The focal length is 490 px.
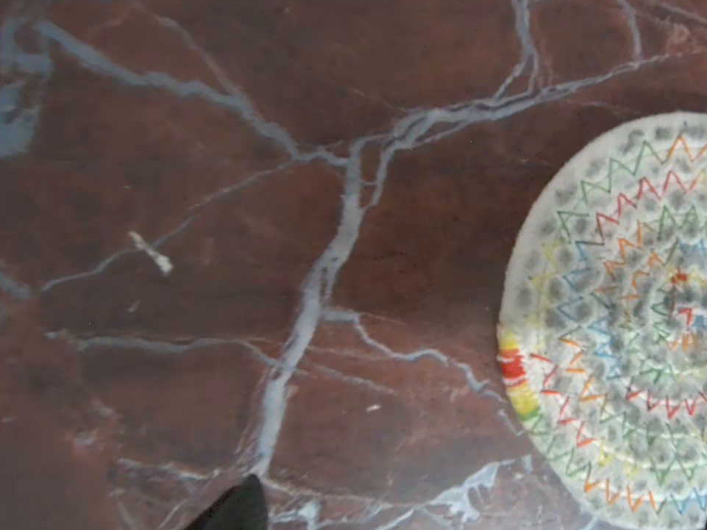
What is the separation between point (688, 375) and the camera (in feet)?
0.389

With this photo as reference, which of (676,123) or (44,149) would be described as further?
(44,149)

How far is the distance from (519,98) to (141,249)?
0.322 ft

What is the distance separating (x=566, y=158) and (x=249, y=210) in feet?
0.267

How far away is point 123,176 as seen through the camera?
13.4 centimetres

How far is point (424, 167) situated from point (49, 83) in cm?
8.6

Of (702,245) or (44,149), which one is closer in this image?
(702,245)

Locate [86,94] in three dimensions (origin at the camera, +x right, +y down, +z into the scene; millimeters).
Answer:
(-58, -37, 132)

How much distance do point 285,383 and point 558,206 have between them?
0.080m

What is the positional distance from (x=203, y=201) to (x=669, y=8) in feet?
0.424

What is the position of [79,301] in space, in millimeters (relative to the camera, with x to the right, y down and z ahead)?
(-61, 7, 138)

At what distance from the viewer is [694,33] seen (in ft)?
0.372

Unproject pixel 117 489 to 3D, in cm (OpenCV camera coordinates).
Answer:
(-5.3, 5.0, 14.3)

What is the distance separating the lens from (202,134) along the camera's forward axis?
0.131 m

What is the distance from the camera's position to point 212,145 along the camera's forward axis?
0.429ft

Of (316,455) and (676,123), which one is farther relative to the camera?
(316,455)

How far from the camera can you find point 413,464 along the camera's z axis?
135 mm

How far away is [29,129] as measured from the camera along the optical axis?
134mm

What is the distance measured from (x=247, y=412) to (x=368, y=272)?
0.044m

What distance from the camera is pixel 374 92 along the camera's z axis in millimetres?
125

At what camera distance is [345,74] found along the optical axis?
0.125 meters
